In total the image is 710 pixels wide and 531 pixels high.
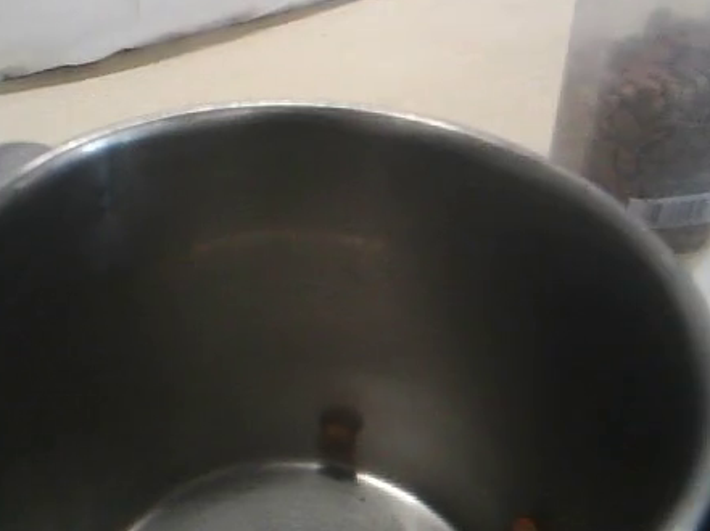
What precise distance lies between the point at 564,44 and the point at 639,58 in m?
0.214

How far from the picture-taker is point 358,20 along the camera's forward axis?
50.5 centimetres

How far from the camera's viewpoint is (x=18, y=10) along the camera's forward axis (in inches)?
16.06

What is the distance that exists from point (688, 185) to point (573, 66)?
0.195 ft

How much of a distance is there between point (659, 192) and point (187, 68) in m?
0.271

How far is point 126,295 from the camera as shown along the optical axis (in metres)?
0.110

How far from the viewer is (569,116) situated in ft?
1.012

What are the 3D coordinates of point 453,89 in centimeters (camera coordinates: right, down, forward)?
(5.4, -9.6, 42.9)

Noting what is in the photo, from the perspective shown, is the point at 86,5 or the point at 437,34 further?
the point at 437,34

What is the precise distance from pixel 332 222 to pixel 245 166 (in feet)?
0.050

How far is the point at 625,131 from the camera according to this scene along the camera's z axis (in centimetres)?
28.5

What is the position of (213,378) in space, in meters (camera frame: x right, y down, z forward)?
(-0.022, 0.018, 0.125)

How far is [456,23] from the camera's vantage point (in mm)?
500

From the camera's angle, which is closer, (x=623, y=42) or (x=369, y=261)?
(x=369, y=261)

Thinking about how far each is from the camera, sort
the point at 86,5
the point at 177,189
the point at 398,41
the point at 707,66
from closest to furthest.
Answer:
the point at 177,189, the point at 707,66, the point at 86,5, the point at 398,41

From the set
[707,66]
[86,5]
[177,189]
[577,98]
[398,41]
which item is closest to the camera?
[177,189]

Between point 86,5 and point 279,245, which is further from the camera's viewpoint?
point 86,5

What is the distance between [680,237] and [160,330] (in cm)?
24.8

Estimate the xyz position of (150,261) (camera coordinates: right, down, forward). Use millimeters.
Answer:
(-29, -1, 110)

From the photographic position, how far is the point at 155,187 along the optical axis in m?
0.105

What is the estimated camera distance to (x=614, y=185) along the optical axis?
0.299 m

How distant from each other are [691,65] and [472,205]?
19.2cm

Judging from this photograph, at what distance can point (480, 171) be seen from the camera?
106 millimetres
